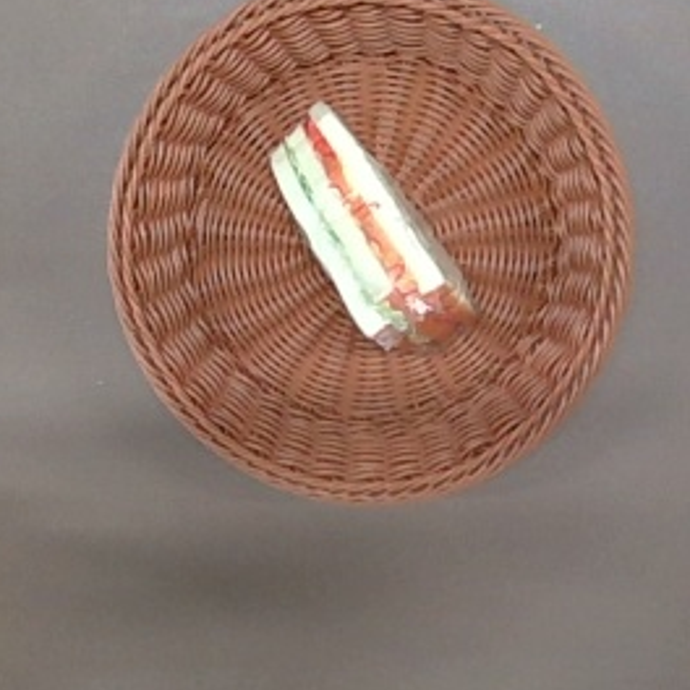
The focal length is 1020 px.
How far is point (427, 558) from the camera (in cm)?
66.9
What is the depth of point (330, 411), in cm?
63.3
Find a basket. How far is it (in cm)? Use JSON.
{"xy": [184, 314], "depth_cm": 61.0}
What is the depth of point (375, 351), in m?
0.62
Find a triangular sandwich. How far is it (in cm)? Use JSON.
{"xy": [369, 231], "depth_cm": 51.5}
